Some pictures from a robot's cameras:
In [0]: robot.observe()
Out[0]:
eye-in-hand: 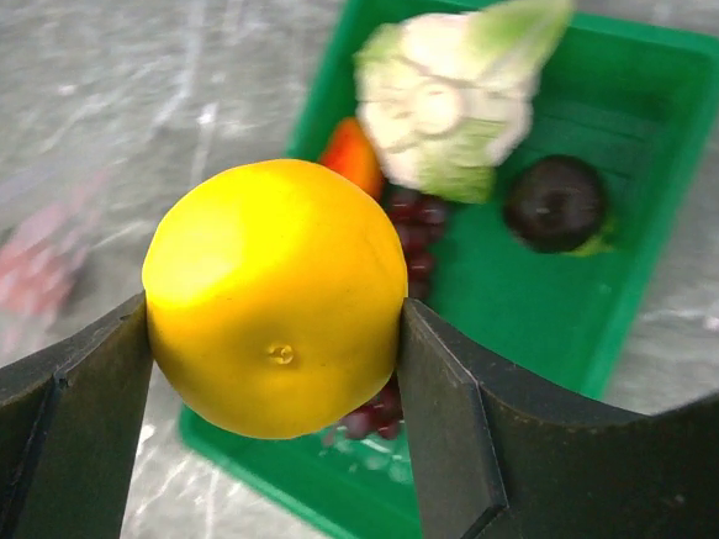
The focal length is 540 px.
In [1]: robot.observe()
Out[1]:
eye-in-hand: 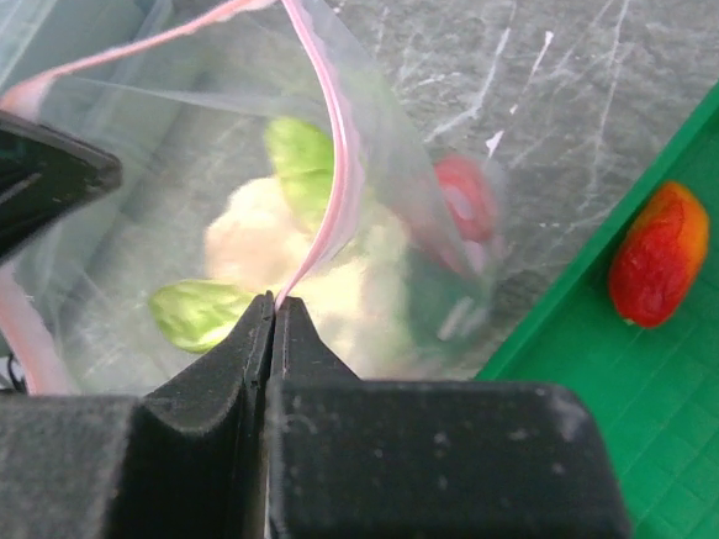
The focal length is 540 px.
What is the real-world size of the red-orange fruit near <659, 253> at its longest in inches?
Around 4.2 inches long.
